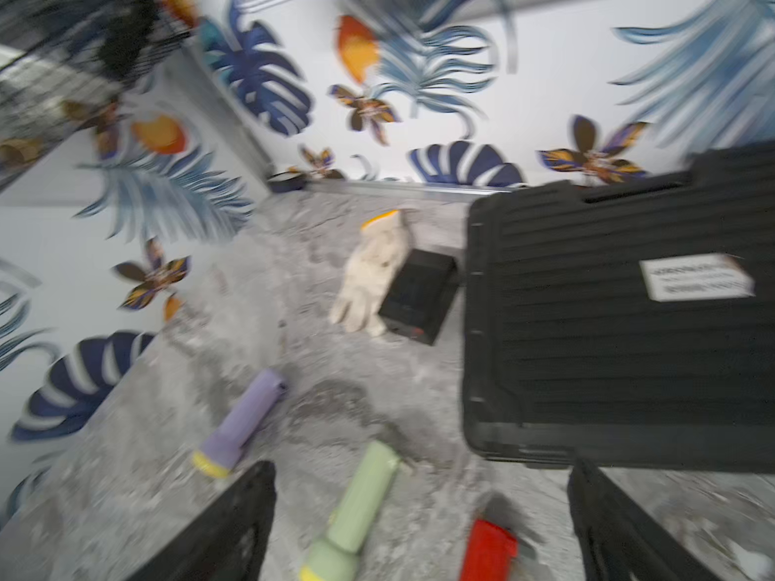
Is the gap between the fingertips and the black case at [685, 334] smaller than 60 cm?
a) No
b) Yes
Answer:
b)
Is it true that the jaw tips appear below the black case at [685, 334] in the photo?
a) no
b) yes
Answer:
b)
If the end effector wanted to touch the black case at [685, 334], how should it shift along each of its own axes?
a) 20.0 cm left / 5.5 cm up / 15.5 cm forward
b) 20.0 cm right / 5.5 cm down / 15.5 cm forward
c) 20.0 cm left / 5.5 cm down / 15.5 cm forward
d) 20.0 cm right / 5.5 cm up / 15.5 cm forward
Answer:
b)
